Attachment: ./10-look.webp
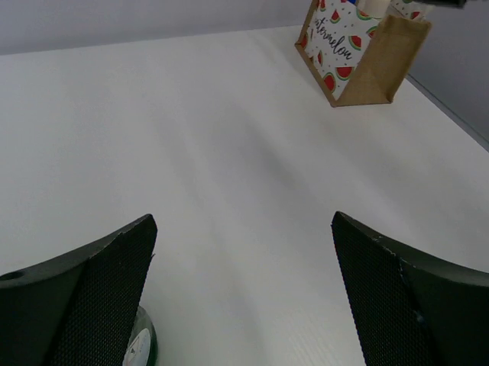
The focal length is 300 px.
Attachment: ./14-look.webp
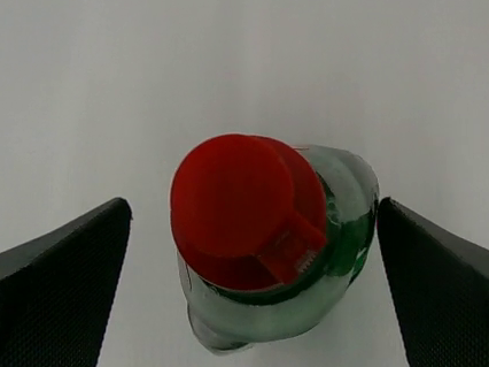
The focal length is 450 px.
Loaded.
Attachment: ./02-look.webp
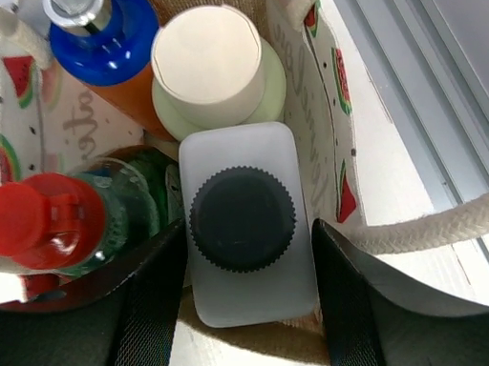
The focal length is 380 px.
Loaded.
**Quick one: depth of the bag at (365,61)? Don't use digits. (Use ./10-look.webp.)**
forty-nine centimetres

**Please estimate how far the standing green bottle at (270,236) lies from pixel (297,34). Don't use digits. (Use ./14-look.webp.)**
twenty-four centimetres

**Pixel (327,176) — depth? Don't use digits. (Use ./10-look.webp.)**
forty-five centimetres

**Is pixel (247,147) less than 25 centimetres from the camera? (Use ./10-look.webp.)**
no

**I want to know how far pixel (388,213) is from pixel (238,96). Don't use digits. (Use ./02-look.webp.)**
eighteen centimetres

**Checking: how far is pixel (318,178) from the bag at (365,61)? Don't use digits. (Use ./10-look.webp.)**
twenty-two centimetres

